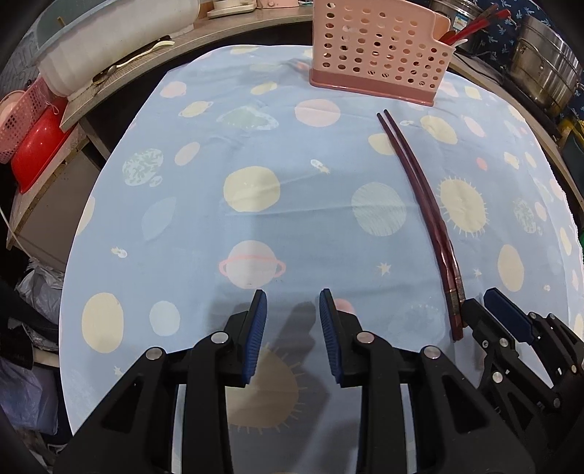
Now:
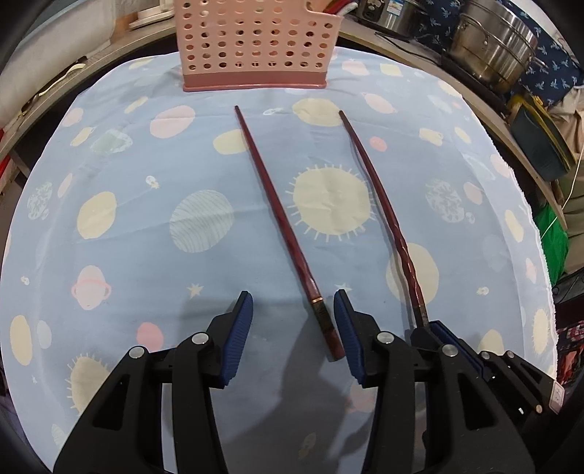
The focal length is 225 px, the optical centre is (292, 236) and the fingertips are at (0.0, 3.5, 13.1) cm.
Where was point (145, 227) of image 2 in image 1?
[323, 208]
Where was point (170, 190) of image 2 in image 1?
[341, 177]
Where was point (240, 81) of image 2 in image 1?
[368, 88]
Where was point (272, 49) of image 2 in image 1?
[401, 65]
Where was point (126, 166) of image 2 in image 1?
[279, 145]
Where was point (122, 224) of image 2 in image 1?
[291, 201]
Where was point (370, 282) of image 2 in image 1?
[490, 270]
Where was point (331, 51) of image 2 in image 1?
[442, 75]
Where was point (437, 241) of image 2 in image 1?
[521, 246]
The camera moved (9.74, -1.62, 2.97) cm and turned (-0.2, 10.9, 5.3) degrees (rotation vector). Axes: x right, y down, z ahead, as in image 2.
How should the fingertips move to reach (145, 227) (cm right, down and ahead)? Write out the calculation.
In image 1: (323, 208)
Lens distortion: too large to triangulate
Depth ≈ 14.0 cm
Right of the camera ≈ -10.8 cm
Down from the camera ≈ -0.7 cm
Offset = (right, down, depth) − fingertips = (-10.8, -0.7, 14.0) − (0.0, 3.5, 13.1) = (-10.8, -4.2, 0.9) cm
Is that point where the fingertips would close? no
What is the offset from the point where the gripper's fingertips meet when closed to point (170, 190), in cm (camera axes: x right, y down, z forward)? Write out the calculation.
In image 1: (341, 177)
Lens distortion: too large to triangulate
Depth ≈ 15.5 cm
Right of the camera ≈ -9.5 cm
Down from the camera ≈ -3.6 cm
Offset = (right, down, depth) − fingertips = (-9.5, -3.6, 15.5) − (0.0, 3.5, 13.1) = (-9.5, -7.1, 2.4) cm
Is that point where the fingertips would close? no
